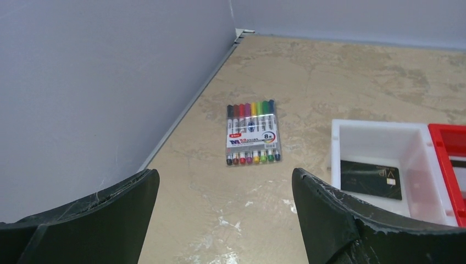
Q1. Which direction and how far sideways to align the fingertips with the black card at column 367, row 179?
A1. right by 207 millimeters

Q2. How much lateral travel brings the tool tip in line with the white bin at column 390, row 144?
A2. right by 232 millimeters

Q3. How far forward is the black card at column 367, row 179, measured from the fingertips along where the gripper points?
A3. 108 millimeters

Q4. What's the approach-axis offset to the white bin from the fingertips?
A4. 137 millimeters

